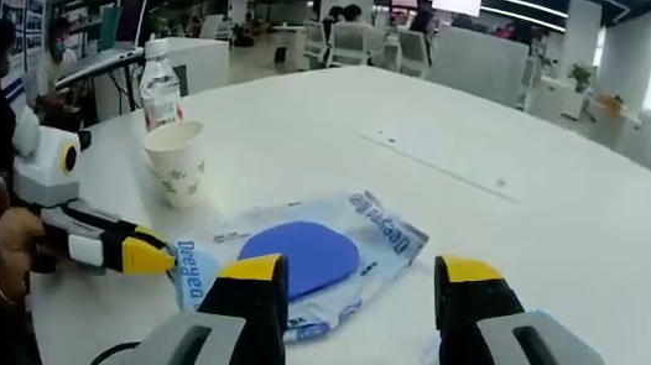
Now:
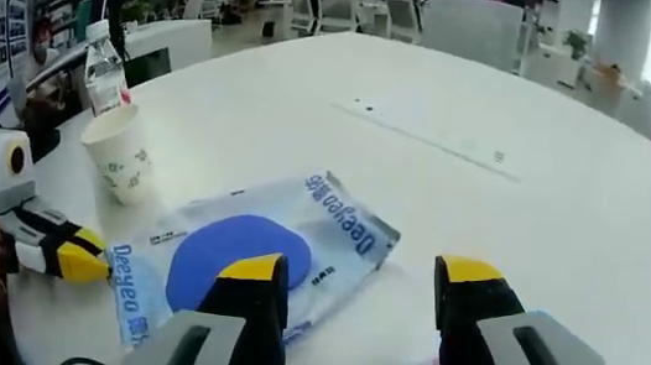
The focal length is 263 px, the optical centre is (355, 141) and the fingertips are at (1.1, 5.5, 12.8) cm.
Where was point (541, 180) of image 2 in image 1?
[539, 202]
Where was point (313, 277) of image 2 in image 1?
[361, 270]
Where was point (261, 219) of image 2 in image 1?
[316, 225]
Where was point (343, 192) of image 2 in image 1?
[380, 206]
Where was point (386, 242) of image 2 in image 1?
[417, 243]
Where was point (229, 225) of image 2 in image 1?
[289, 229]
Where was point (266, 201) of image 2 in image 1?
[320, 211]
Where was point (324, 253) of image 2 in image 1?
[370, 251]
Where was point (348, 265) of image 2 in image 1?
[388, 261]
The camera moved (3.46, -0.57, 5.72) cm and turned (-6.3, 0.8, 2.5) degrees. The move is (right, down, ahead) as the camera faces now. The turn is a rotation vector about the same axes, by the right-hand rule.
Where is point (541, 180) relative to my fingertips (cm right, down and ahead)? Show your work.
In image 1: (539, 202)
Lens distortion: too large to triangulate
Estimated depth ≈ 27.0 cm
Right of the camera ≈ 23.6 cm
Down from the camera ≈ 4.8 cm
Offset = (right, down, depth) − fingertips = (23.6, 4.8, 27.0) − (1.1, 5.5, 12.8) = (22.5, -0.7, 14.2) cm
Would the fingertips close on that exact spot? no
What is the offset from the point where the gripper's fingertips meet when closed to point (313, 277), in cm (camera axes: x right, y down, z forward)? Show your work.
In image 1: (361, 270)
Lens distortion: too large to triangulate
Estimated depth ≈ 15.5 cm
Right of the camera ≈ -2.8 cm
Down from the camera ≈ 9.0 cm
Offset = (right, down, depth) − fingertips = (-2.8, 9.0, 15.5) − (1.1, 5.5, 12.8) = (-3.9, 3.5, 2.7) cm
Would the fingertips close on that exact spot? no
